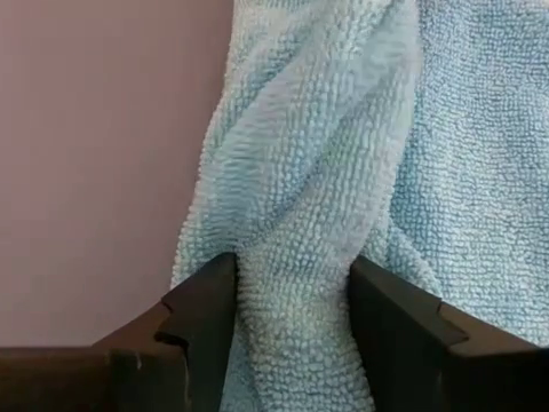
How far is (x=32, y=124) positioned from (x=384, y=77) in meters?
0.107

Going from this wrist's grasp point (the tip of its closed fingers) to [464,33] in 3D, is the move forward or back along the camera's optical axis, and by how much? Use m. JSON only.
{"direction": "forward", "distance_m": 0.030}

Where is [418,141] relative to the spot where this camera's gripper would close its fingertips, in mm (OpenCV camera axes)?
(43, -40, 14)

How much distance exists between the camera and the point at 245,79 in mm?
101

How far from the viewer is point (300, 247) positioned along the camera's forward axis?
0.306ft

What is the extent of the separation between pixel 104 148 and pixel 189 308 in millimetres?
69

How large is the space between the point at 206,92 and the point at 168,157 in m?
0.026

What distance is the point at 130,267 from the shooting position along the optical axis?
104mm

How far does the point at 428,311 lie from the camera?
7.2cm

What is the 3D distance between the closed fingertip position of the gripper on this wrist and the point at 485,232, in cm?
6.6

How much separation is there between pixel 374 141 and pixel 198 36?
75mm

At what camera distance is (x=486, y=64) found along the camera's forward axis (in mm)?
140

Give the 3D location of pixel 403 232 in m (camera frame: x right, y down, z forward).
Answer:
(0.038, 0.008, 0.114)

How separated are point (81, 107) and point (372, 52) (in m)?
0.090

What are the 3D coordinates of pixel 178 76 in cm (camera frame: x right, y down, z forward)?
(-3.3, -4.4, 12.4)

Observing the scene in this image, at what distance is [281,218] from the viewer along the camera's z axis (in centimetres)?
9.7

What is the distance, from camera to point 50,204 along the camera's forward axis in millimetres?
106

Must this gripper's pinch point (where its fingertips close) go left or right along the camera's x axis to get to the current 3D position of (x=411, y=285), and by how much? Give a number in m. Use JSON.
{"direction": "right", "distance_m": 0.027}

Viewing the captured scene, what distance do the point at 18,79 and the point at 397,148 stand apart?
121 mm

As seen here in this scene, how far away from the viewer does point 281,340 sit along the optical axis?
9.0 centimetres

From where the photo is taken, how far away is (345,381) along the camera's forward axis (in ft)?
0.292

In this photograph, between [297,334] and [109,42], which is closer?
[297,334]

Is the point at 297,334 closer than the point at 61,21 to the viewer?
Yes

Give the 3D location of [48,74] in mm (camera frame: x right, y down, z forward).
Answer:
(-75, -44, 118)
